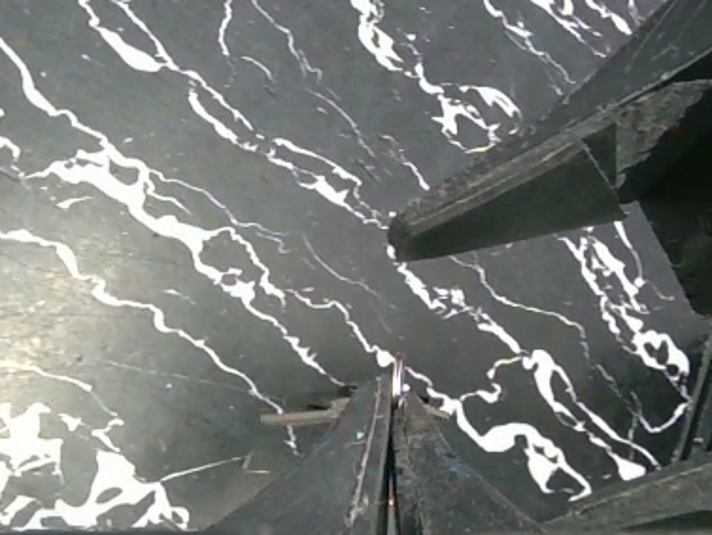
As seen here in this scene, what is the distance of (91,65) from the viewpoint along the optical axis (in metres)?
0.306

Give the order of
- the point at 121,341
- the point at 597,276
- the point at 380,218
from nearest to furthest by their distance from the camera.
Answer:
the point at 121,341
the point at 380,218
the point at 597,276

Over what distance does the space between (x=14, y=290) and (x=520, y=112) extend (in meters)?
0.276

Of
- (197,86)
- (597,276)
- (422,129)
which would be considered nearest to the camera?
(197,86)

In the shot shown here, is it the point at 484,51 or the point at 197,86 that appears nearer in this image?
the point at 197,86

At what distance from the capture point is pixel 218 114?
1.069 ft

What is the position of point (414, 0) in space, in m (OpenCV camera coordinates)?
(0.032, -0.142, 0.403)

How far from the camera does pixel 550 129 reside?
156 mm

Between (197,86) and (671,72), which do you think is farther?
(197,86)

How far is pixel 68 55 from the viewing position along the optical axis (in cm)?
30.3

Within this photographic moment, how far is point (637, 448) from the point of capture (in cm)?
38.1

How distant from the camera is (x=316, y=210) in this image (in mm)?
334

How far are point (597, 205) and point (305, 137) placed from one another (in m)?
0.185

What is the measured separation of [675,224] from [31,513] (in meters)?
0.220

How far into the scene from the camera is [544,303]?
1.249ft

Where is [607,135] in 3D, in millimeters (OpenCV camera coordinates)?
(53, -28, 155)

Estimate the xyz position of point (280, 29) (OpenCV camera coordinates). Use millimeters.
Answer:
(-35, -111, 355)

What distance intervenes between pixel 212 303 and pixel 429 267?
4.26 inches

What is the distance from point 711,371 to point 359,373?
9.34 inches

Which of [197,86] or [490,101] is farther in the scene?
[490,101]

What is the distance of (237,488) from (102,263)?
0.323 feet

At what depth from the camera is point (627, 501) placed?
0.131m

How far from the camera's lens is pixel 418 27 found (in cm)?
39.8
